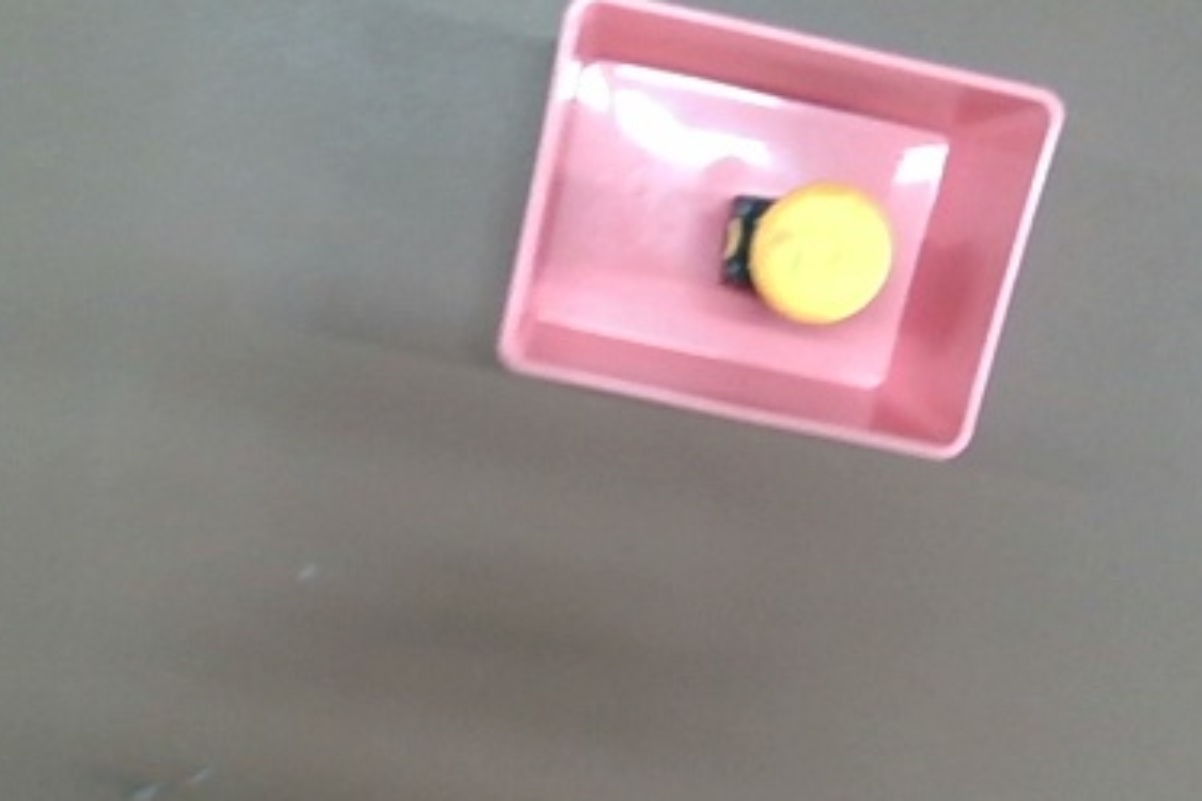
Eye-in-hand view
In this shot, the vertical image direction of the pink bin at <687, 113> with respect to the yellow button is up.
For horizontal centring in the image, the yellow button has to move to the left.
